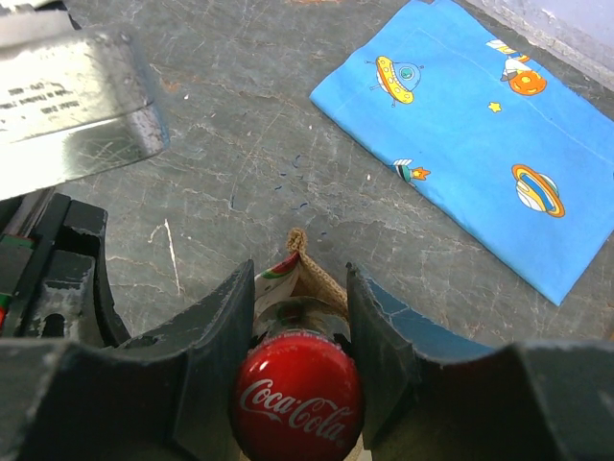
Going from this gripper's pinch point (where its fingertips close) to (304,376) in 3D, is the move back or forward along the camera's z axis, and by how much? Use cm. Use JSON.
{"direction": "back", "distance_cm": 6.4}

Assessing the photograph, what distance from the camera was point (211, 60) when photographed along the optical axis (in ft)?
1.207

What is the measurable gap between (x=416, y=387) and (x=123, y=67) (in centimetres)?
7.3

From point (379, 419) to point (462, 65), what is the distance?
1.220ft

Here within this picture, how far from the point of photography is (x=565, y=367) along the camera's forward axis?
0.108 ft

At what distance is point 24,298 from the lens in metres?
0.083

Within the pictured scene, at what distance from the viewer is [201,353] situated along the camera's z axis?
6.7 centimetres

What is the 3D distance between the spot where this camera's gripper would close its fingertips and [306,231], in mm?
184

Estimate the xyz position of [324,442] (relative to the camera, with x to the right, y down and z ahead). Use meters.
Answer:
(0.004, 0.049, 0.086)

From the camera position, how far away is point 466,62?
36.3cm

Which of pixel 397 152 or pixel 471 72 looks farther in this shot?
pixel 471 72

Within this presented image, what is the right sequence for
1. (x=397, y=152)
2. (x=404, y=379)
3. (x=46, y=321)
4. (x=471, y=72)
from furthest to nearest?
(x=471, y=72) > (x=397, y=152) > (x=46, y=321) > (x=404, y=379)

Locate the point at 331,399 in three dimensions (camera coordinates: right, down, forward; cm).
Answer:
(0.6, 3.9, 8.6)

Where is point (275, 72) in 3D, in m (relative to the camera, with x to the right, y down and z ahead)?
(-0.030, -0.156, 0.366)

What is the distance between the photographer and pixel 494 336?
0.316 m

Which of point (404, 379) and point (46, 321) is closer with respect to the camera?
point (404, 379)

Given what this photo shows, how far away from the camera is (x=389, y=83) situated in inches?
14.01

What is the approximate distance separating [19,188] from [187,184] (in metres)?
0.278

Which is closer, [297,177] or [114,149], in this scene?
[114,149]

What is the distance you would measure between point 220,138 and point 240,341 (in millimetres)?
284

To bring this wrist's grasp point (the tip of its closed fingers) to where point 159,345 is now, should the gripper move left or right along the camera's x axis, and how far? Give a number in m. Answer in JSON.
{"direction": "left", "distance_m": 0.027}

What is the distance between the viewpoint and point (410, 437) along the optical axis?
0.219 feet

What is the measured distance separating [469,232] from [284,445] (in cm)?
29.1

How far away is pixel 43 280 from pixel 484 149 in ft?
1.143

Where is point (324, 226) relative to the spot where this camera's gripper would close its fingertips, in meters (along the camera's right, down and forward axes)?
(0.018, -0.022, 0.184)

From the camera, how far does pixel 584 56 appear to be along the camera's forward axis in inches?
14.23

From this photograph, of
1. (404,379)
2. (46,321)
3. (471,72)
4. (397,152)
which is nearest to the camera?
(404,379)
